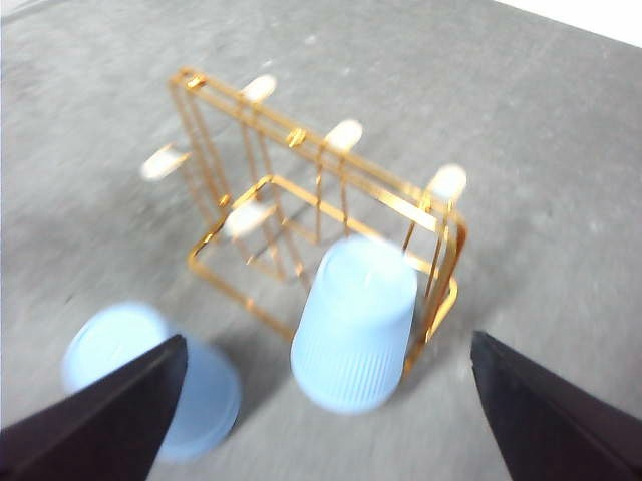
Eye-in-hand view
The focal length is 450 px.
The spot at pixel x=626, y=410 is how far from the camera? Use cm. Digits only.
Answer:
33
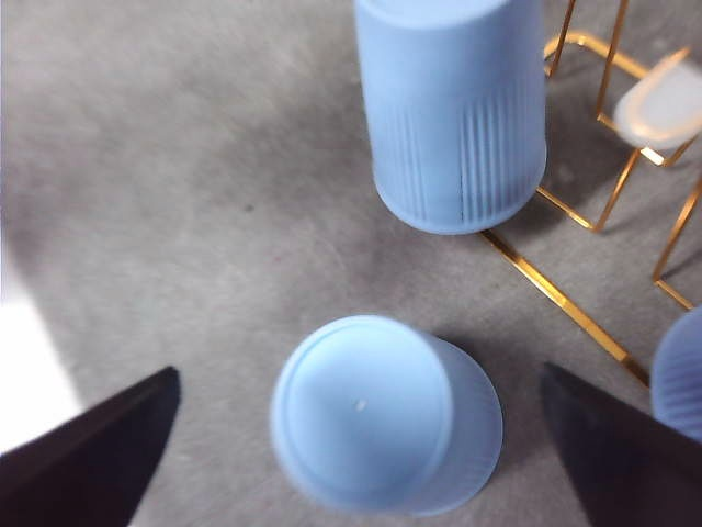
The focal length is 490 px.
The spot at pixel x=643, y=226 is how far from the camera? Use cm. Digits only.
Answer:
25
